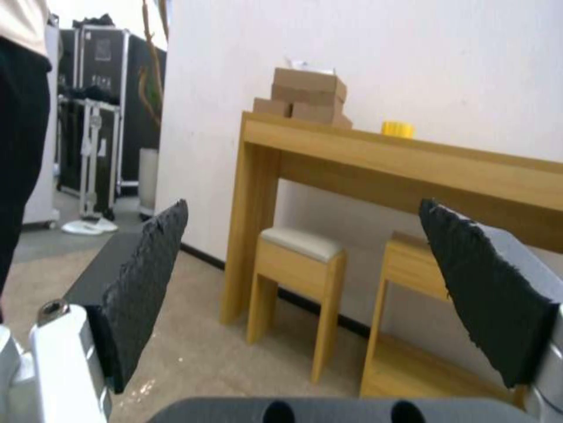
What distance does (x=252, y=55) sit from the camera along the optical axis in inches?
69.41

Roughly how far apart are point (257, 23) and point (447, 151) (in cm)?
127.4

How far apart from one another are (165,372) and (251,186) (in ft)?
2.272

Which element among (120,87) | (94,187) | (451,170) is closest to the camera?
(451,170)

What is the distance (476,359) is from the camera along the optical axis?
4.171 feet

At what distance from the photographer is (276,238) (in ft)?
3.894

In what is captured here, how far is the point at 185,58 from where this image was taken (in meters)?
2.021

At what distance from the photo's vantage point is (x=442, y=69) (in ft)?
4.297

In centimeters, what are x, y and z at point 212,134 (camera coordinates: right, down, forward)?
(-47.8, -38.9, 193.8)

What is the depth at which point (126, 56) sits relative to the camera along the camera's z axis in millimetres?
2860

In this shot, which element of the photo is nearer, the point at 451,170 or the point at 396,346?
the point at 451,170

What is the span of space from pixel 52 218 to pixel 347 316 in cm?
210.1

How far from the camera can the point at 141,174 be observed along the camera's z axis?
2599 mm

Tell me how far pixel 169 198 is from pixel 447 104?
1845mm

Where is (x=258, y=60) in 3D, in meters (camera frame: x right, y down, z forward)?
(-0.149, -0.690, 1.749)

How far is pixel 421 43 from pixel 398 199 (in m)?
0.557

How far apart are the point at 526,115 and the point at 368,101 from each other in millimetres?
651

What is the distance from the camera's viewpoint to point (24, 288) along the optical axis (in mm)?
1332

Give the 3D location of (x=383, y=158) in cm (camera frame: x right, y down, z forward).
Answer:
(36.3, -14.0, 102.8)

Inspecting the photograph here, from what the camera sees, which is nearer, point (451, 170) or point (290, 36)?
point (451, 170)

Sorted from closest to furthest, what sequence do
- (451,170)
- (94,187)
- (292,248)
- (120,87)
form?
1. (451,170)
2. (292,248)
3. (94,187)
4. (120,87)

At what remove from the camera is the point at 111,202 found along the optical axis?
7.950 ft

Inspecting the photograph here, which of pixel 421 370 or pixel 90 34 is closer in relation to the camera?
pixel 421 370
